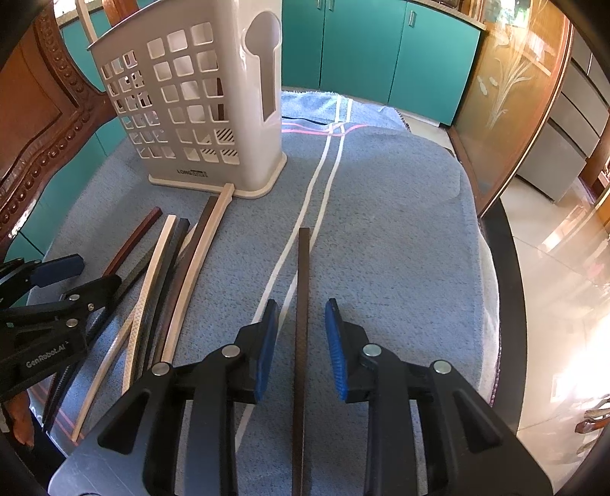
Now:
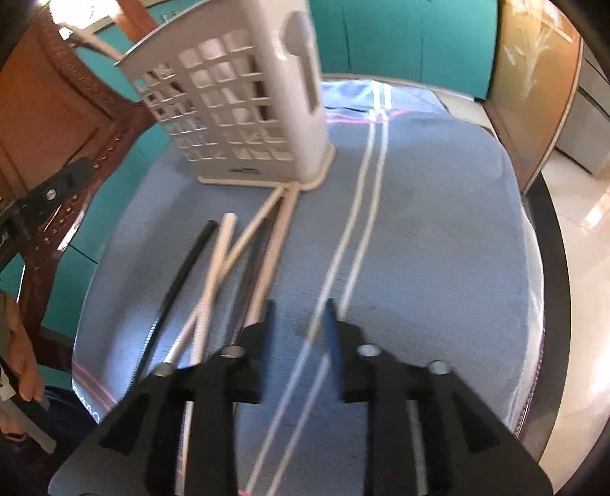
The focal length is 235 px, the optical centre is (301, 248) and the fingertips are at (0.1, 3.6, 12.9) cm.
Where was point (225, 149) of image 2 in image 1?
[176, 148]
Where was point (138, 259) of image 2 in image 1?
[82, 255]
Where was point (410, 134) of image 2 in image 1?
[366, 148]
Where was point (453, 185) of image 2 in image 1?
[406, 202]
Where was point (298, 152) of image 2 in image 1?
[247, 157]
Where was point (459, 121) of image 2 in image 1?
[419, 139]
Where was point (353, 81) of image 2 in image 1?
[317, 93]
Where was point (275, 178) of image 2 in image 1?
[222, 183]
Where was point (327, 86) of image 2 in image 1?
[289, 95]
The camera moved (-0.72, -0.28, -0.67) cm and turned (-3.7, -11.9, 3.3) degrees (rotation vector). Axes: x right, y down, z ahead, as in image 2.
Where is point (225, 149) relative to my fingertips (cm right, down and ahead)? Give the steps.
Same point in image 1: (176, 148)
Lens distortion: too large to triangulate
Depth ≈ 16.5 cm
Right of the camera ≈ -6.0 cm
Down from the camera ≈ -7.7 cm
From the fingertips = (right, down, depth) - fingertips = (-6.0, -7.7, 16.5) - (0.1, 3.6, 12.9) = (-6.1, -11.3, 3.6) cm
If I closed now, would that point be between the fingertips? no
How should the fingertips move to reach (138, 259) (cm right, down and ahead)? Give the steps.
Same point in image 1: (82, 255)
Lens distortion: too large to triangulate
Depth ≈ 18.1 cm
Right of the camera ≈ -15.2 cm
Down from the camera ≈ 1.0 cm
From the fingertips = (right, down, depth) - fingertips = (-15.2, 1.0, 18.1) - (0.1, 3.6, 12.9) = (-15.3, -2.6, 5.2) cm
If I closed now, would that point be between the fingertips? no
